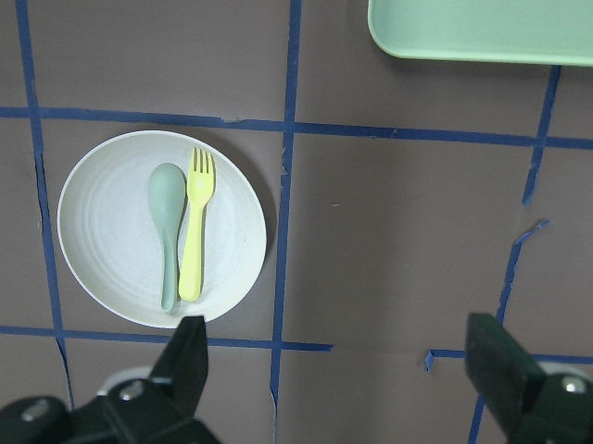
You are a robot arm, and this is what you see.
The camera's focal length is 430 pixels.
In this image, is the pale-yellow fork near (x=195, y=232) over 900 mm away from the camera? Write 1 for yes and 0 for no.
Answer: 0
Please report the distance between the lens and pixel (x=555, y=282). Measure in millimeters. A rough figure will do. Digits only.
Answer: 455
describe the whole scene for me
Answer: A white plate holding a green spoon and a yellow fork sits on a grey-brown surface marked with blue tape lines. Part of a pale green tray or bin shows at the top right. Dark gripper fingers stick into view along the bottom edge.
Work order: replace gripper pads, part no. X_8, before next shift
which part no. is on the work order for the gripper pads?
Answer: The part number for the gripper pads is X_8.
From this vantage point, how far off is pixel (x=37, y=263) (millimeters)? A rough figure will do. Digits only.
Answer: 452
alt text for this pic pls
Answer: A robot gripper's view of a spoon and fork on a white plate, with blue tape lines on a grey surface and a pale green tray at the top.
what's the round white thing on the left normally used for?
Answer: It's a plate, normally used for serving or holding food.
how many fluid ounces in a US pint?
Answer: There are 16 US fluid ounces in a US pint.
